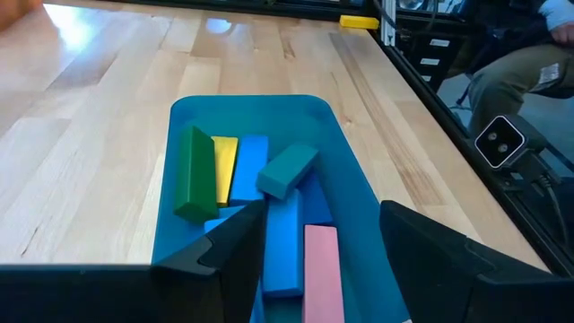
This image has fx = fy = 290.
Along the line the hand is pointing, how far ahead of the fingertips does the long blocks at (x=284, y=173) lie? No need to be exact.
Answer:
approximately 10 cm
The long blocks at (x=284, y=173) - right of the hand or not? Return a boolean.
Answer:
false
